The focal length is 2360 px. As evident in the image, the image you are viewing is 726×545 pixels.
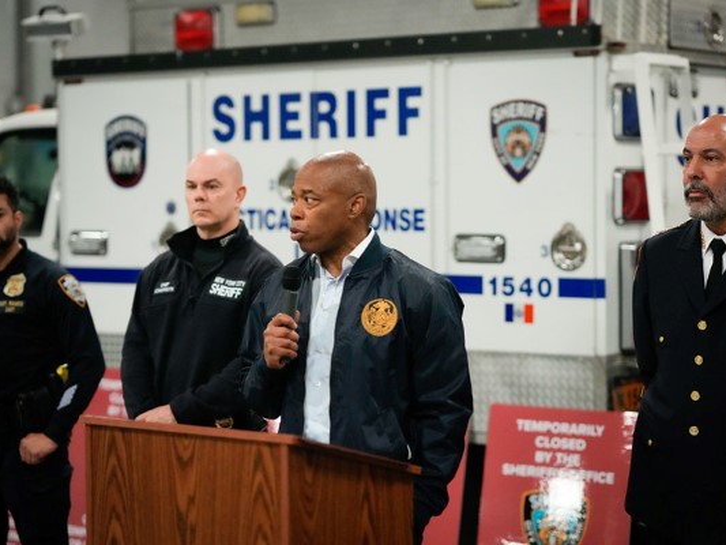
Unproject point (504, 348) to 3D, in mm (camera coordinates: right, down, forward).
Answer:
(631, 337, 10518)

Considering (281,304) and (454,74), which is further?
(454,74)

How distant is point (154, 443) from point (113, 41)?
701 centimetres

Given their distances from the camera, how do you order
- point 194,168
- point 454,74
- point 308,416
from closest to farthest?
point 308,416, point 194,168, point 454,74

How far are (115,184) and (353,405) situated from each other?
5.92 meters

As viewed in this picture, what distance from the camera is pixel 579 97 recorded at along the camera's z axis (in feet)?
33.2

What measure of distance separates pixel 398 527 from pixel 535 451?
449cm

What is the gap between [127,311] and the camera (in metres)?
12.3

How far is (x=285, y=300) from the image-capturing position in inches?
255

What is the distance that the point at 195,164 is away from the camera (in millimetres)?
9034

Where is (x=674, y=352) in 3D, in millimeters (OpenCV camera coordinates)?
(901, 230, 6822)

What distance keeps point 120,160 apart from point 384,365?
589 centimetres

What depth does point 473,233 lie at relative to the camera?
10620mm

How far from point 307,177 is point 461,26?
4265 millimetres

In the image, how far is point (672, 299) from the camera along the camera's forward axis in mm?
6930

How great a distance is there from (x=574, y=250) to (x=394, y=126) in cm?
117

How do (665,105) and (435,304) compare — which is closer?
(435,304)

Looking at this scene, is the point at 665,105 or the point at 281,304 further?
the point at 665,105

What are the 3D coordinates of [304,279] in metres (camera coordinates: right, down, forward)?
(-0.17, 0.02, 6.84)

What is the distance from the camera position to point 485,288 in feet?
34.6

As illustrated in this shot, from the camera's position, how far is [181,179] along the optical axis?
39.3ft

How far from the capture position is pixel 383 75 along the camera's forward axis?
429 inches

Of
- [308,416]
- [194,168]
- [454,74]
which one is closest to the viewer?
[308,416]
